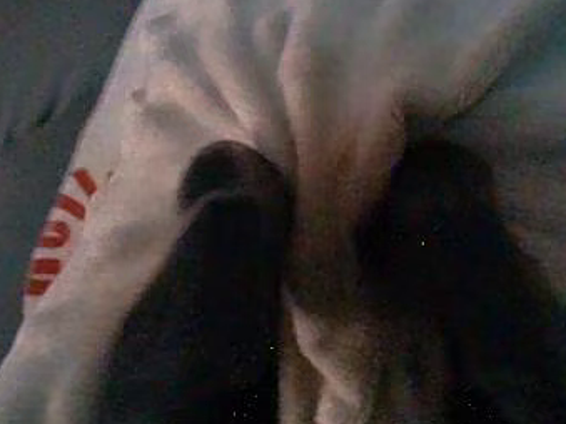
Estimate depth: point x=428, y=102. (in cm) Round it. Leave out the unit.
9

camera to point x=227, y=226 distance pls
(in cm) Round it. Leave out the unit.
7

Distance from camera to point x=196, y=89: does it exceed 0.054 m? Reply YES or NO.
YES

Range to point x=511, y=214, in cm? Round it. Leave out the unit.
9

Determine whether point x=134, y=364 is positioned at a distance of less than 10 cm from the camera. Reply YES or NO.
YES

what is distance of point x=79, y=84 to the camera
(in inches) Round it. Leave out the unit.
11

